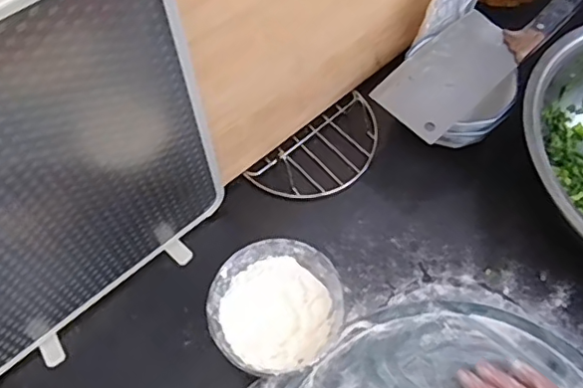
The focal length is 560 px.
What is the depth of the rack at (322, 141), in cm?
65.1
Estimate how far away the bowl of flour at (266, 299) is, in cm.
52.7
